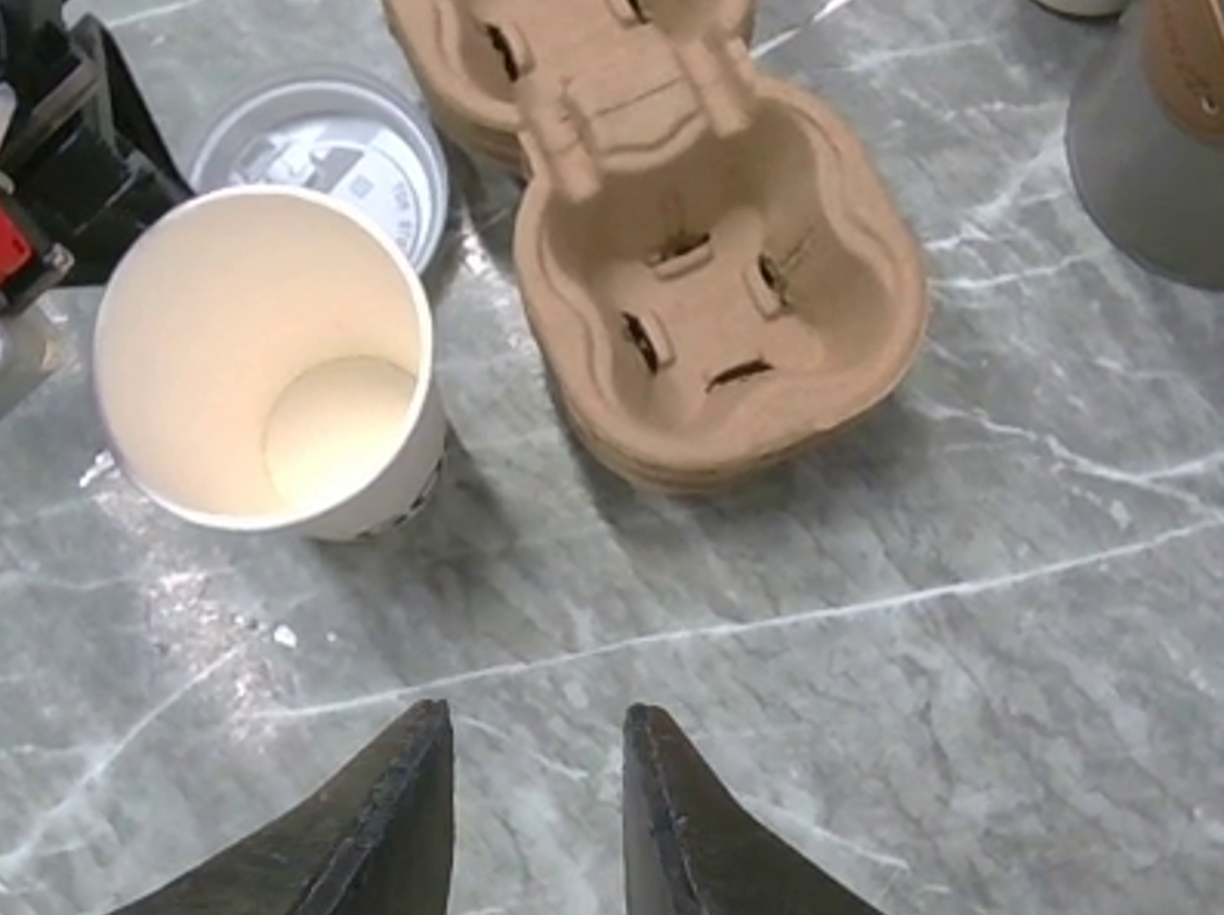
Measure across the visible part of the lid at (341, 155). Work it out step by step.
Actual size ≈ 8.6 cm
Opposite edges: (225, 112), (447, 195)
Apparent size = √((447 - 225)² + (195 - 112)²) = 237 px
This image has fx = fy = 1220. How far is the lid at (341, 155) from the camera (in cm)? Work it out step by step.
Distance = focal length · actual size / apparent size = 1220 · 8.6 / 237 = 44.3 cm
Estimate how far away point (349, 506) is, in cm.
30.8
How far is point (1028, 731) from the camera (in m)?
0.389
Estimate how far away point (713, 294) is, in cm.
38.2
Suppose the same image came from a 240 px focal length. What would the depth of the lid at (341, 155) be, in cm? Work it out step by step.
Distance = focal length · actual size / apparent size = 240 · 8.6 / 237 = 8.7 cm
